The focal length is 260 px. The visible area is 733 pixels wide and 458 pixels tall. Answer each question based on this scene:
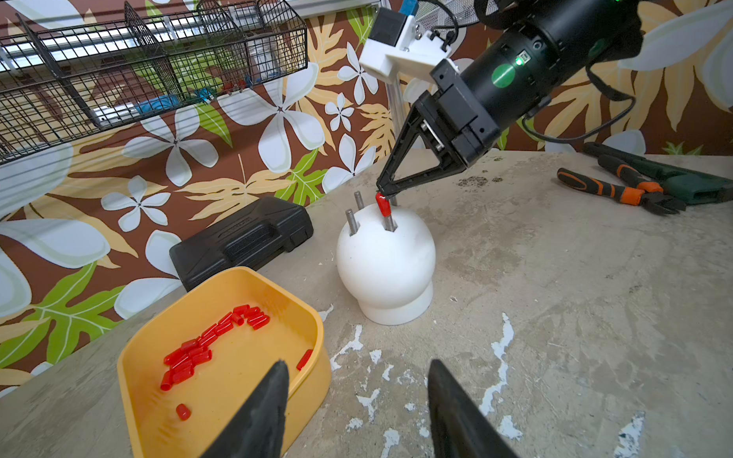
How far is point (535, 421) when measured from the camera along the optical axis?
0.209 meters

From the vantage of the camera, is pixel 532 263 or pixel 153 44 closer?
pixel 532 263

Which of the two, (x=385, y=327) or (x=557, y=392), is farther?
(x=385, y=327)

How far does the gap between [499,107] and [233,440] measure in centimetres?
23.1

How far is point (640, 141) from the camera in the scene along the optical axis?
1.674ft

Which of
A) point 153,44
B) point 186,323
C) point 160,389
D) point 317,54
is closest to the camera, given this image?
point 160,389

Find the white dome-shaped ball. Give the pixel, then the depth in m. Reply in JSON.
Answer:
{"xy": [386, 263], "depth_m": 0.270}

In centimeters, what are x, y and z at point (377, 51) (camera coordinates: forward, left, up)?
(23.0, -0.9, 14.5)

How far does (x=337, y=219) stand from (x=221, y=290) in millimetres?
259

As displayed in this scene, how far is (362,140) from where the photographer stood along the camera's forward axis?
80.9 centimetres

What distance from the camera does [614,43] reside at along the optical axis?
0.193 m

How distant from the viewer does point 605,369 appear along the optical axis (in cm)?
22.6

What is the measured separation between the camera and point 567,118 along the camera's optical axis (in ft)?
1.878

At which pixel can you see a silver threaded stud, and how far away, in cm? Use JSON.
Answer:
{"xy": [390, 224], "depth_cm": 27.6}

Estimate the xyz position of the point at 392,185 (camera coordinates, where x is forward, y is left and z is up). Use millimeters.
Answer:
(257, -25, 39)

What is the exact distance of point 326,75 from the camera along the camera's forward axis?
0.684 meters

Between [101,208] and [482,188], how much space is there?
69.0cm

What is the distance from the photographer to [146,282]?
51.5 cm

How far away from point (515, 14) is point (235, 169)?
557mm
